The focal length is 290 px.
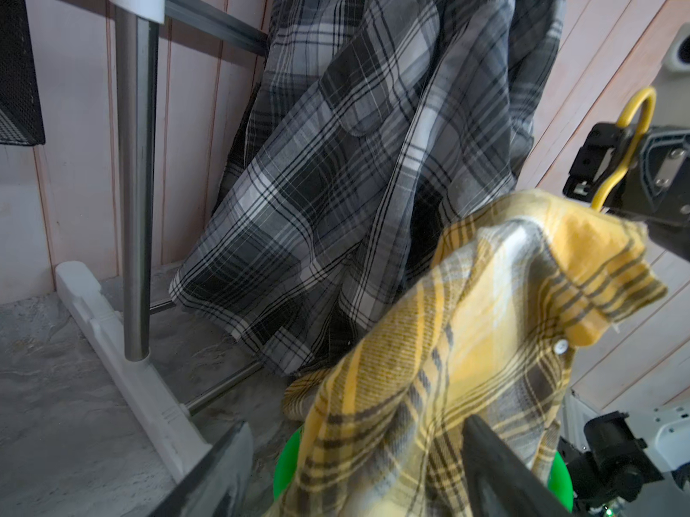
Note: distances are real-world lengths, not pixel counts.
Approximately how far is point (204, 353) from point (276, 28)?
0.42m

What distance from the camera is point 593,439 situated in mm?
437

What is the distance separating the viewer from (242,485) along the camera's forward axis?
82mm

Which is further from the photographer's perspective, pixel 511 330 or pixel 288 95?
pixel 288 95

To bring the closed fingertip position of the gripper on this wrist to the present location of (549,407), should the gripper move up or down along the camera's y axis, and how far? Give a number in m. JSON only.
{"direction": "down", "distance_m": 0.037}

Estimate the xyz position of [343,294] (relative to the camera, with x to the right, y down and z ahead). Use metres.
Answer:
(-0.002, 0.042, 0.359)

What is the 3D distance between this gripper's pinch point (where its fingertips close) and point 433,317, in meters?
0.05

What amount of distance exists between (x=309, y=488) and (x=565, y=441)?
0.69m

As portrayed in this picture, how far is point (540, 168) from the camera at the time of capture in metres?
0.66

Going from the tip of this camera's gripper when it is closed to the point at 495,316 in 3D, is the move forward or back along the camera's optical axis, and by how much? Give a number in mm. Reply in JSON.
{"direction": "forward", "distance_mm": 41}

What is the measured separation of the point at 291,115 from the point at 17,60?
197mm

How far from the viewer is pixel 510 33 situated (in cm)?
27.6

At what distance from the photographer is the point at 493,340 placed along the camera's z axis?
14.0cm

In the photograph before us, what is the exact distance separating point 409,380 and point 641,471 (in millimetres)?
553

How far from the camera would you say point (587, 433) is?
0.45m

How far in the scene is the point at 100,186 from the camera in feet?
1.38

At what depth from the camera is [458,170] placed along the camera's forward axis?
24.4 centimetres

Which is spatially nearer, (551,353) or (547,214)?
(547,214)

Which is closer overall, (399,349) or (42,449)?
(399,349)

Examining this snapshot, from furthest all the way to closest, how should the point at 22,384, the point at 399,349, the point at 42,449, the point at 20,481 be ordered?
the point at 22,384 > the point at 42,449 > the point at 20,481 > the point at 399,349

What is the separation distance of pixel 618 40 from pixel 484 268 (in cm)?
76.2

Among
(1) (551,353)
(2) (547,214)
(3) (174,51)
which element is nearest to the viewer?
(2) (547,214)

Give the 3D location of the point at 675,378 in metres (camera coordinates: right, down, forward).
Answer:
(0.727, 0.247, 0.598)

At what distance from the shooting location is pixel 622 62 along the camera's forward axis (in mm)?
559

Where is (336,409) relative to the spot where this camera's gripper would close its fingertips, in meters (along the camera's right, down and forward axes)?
(-0.007, -0.001, 0.010)

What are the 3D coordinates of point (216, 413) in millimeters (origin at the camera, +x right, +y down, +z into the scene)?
(-163, 185, 374)

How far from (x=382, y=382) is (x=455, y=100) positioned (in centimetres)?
22.4
